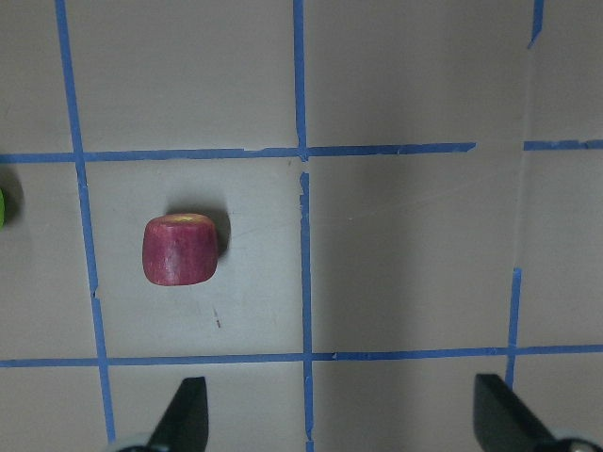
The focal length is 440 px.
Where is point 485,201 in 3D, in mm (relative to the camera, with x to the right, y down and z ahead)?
(198, -26, 479)

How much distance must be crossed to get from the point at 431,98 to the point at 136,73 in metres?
0.31

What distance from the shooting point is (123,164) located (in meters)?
0.47

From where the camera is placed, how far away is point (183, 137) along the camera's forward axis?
0.46m

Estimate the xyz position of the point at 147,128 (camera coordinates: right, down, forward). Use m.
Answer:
(-0.167, -0.103, 0.461)

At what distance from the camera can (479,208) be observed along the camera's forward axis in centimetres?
48.1

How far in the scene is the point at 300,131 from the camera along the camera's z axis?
1.520 feet

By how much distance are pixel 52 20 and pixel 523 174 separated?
0.52m

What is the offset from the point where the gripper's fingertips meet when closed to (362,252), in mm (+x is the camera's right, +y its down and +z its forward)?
(52, -27, 330)

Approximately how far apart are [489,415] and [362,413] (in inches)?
17.12

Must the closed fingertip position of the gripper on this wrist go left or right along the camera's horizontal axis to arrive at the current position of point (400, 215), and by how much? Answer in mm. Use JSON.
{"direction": "right", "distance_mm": 93}

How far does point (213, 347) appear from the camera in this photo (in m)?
0.51

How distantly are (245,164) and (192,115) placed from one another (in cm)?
7.4

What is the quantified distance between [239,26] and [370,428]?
0.48m

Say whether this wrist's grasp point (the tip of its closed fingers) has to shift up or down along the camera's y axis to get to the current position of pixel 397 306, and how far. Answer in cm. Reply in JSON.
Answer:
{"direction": "down", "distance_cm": 3.6}

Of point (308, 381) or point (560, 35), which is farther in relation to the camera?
point (308, 381)

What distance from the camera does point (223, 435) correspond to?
536 millimetres

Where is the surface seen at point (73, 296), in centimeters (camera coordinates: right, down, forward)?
(-26.7, 8.1, 49.9)

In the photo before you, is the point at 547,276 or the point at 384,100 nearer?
the point at 384,100

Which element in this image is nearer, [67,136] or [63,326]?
[67,136]

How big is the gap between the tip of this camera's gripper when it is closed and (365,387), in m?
0.39

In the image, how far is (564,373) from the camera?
1.713 feet

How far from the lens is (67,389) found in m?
0.52

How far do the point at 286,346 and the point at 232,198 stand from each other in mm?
185

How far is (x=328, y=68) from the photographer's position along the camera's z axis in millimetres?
450
